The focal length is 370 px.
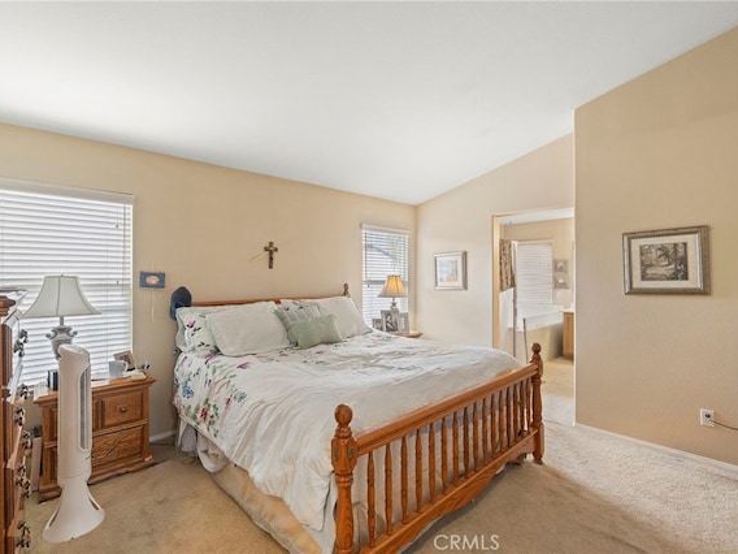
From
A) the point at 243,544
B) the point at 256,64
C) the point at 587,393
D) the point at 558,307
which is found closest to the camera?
the point at 243,544

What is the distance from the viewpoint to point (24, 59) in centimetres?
194

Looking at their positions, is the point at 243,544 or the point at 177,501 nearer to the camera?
the point at 243,544

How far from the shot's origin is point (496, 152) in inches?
158

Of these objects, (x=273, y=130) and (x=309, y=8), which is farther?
(x=273, y=130)

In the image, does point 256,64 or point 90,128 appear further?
point 90,128

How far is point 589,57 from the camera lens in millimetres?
2652

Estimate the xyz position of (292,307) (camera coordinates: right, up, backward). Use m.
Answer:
(-0.71, -0.29, -3.50)

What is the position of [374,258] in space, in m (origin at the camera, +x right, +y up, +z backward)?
(0.08, 0.25, -4.86)

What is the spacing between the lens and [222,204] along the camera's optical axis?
3492 millimetres

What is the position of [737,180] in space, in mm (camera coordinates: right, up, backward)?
(2537, 667, -2552)

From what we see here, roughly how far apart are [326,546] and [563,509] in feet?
4.73

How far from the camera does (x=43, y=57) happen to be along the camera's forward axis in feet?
6.36

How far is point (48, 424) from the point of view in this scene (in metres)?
2.28

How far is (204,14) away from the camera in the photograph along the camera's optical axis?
5.99 ft

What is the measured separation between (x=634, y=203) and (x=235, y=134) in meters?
3.26

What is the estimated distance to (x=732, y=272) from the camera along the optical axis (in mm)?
2571

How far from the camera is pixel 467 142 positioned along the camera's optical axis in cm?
368

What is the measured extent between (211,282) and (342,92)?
1989 millimetres

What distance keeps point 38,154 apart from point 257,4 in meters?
1.97

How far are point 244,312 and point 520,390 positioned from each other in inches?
86.1

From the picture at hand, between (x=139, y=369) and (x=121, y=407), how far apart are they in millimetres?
304

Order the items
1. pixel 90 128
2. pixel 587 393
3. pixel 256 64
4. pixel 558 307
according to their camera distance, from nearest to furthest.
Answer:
1. pixel 256 64
2. pixel 90 128
3. pixel 587 393
4. pixel 558 307
